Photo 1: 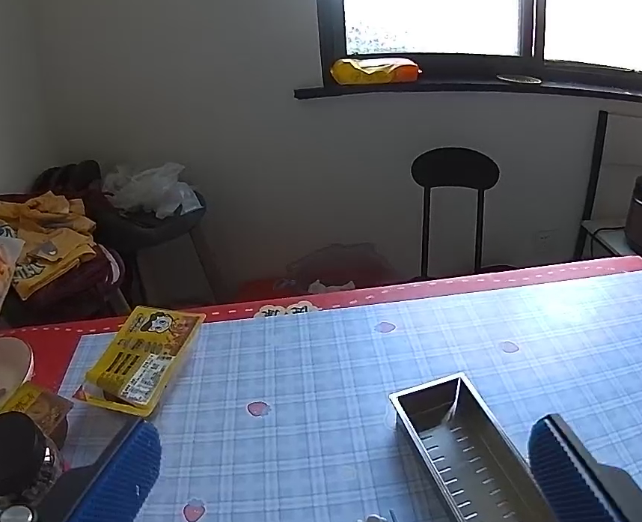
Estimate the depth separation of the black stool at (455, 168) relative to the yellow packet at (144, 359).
26in farther.
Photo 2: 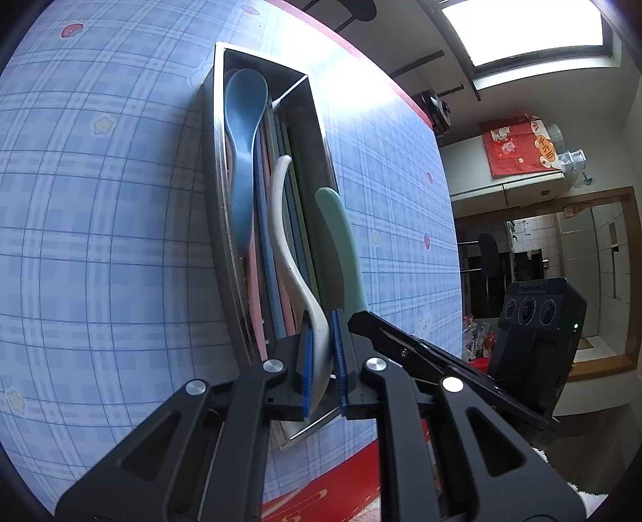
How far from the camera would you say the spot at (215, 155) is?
Roughly 5in from the viewpoint.
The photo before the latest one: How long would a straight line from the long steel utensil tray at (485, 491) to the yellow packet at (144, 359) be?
roughly 18in
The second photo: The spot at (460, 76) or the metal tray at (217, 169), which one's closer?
Closer: the metal tray at (217, 169)
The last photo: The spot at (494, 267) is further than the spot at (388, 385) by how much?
My estimate is 42in.
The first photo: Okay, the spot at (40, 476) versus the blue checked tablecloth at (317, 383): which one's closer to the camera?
The spot at (40, 476) is nearer.
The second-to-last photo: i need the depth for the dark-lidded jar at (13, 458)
Maybe 13in.
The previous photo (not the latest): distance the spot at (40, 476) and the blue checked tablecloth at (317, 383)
Roughly 14in in a straight line.
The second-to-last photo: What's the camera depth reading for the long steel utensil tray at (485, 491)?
About 17in.
